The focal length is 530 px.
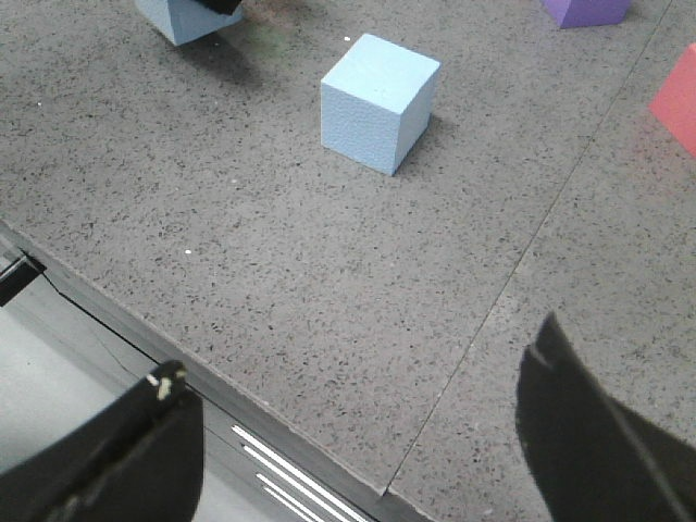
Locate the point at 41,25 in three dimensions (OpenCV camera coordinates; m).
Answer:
(-0.255, -0.188, 0.455)

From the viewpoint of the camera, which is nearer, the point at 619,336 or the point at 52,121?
the point at 619,336

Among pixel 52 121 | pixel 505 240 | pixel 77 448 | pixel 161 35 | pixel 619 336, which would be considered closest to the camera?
pixel 77 448

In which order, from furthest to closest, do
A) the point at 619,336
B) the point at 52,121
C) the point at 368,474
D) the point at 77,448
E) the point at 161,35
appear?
the point at 161,35 → the point at 52,121 → the point at 619,336 → the point at 368,474 → the point at 77,448

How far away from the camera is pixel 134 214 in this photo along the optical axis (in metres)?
0.35

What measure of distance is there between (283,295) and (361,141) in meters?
0.12

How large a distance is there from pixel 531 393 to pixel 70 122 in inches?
15.52

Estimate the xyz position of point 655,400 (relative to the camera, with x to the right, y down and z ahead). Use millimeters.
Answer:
(173, 85, 301)

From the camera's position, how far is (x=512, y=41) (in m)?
0.47

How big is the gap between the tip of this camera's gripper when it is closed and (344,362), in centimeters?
19.1

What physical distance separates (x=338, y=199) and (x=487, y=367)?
0.15 m

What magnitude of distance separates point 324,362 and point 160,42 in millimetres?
312

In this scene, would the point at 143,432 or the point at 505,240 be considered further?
the point at 505,240

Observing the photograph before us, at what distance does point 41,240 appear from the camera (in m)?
0.34

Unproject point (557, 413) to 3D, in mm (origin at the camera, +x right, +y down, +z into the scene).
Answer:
(38, 29, 96)

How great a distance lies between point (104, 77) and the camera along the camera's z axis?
0.42 meters

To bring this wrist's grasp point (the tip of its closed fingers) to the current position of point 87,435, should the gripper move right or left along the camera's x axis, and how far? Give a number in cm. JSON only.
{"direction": "left", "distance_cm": 4.3}

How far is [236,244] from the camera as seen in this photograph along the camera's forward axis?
1.133 feet

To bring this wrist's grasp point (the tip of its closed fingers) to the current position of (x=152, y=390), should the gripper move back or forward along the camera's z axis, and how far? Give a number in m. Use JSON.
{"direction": "back", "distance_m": 0.020}

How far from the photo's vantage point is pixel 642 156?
0.40 m

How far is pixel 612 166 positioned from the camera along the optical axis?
396 mm

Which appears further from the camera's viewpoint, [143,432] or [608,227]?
[608,227]

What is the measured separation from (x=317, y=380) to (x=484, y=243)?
0.14m

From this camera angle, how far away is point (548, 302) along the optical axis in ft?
1.09

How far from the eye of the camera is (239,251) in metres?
0.34

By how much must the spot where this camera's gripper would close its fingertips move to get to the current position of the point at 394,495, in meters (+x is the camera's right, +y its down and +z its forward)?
(0.022, 0.092, 0.154)

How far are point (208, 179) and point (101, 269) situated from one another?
9.1 centimetres
